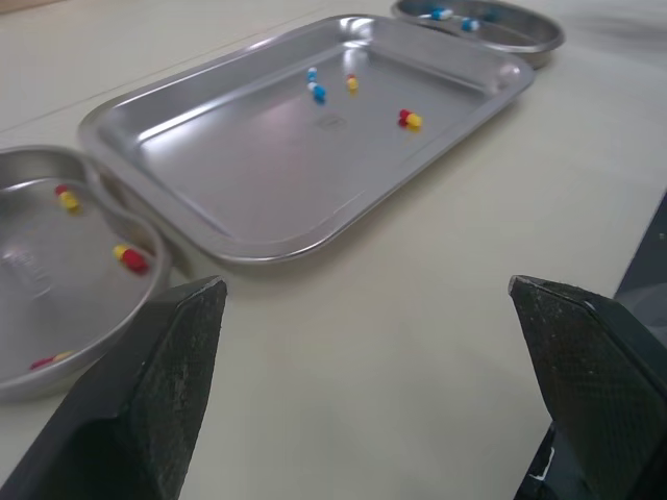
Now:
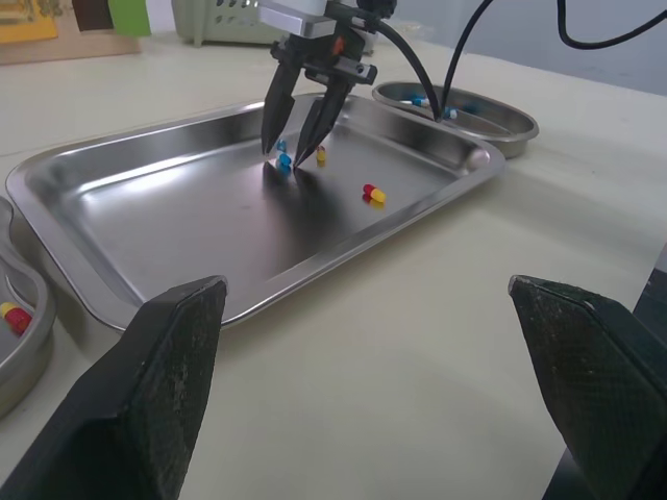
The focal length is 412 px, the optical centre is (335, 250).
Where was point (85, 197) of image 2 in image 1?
[145, 146]
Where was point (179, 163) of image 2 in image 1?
[219, 103]
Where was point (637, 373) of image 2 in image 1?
on the gripper
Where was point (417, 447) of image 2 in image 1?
[476, 333]
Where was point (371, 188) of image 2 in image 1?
[407, 113]
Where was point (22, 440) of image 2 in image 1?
hidden
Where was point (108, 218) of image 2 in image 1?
[171, 164]
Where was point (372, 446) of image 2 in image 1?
[440, 335]
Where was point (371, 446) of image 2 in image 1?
[439, 335]
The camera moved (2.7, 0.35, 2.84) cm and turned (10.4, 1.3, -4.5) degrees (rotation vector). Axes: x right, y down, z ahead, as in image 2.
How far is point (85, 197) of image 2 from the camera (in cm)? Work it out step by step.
Same point in image 1: (145, 146)
Lens distortion: small
Corrected for the turn = (145, 146) rotated by (-10.4, -1.3, 4.5) degrees = (145, 208)
Disparity in x = 145 - 85 = 60 px
Pixels from centre = 145 - 335 = -190 px
Depth = (focal length × move right - pixels from centre × move ahead) / disparity = (412 × 2.7 - (-190) × 2.84) / 60 = (1112.4 - (-539.6)) / 60 = 1652 / 60 = 27.5 cm
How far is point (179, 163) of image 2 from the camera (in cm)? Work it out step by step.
Same point in image 1: (219, 103)
Lens distortion: small
Corrected for the turn = (219, 103) rotated by (-10.4, -1.3, 4.5) degrees = (223, 174)
Disparity in x = 223 - 179 = 44 px
Pixels from centre = 223 - 335 = -112 px
Depth = (focal length × move right - pixels from centre × move ahead) / disparity = (412 × 2.7 - (-112) × 2.84) / 44 = (1112.4 - (-318.08)) / 44 = 1430.48 / 44 = 32.5 cm
